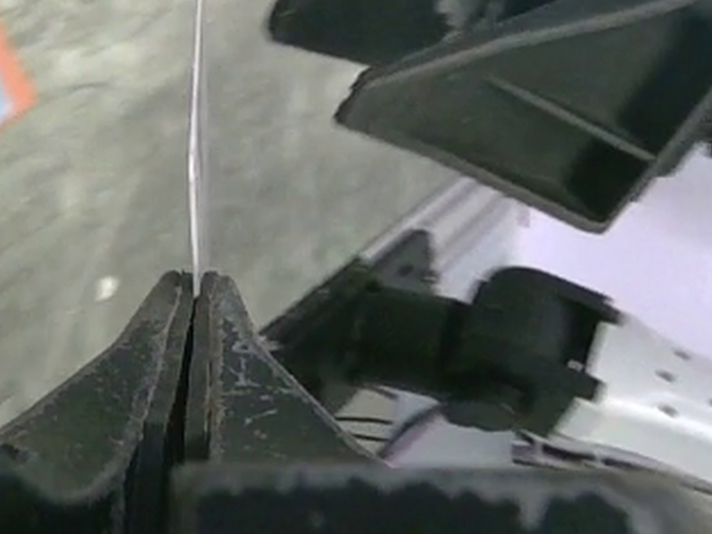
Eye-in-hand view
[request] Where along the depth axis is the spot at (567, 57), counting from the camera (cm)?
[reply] 21.7 cm.
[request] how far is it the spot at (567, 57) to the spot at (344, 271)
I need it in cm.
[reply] 36.2 cm.
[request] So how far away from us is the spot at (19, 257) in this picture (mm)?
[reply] 348 mm.
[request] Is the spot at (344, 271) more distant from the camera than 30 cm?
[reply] Yes.
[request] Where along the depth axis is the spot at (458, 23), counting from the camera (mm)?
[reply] 256 mm.
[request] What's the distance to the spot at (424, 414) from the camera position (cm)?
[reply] 68.3 cm.
